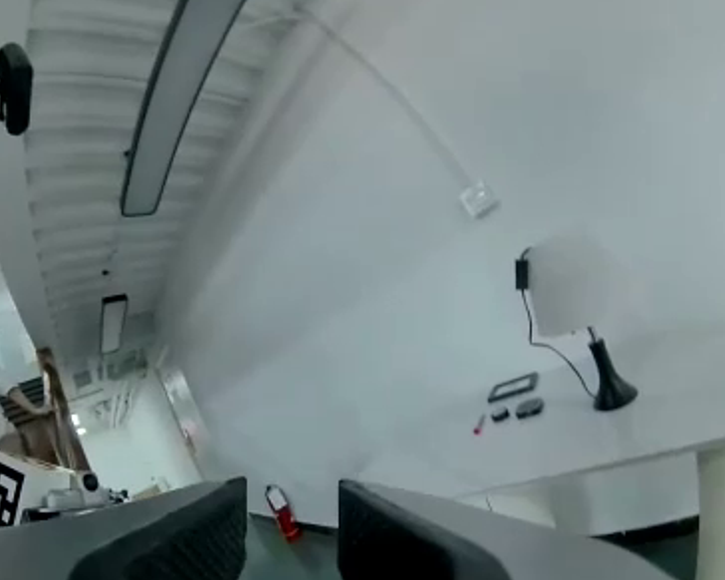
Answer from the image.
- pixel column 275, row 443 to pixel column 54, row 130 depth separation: 96.9 centimetres
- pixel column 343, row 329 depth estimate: 139.3 centimetres
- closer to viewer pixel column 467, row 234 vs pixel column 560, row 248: pixel column 560, row 248
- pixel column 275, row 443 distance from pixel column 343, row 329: 113.2 centimetres
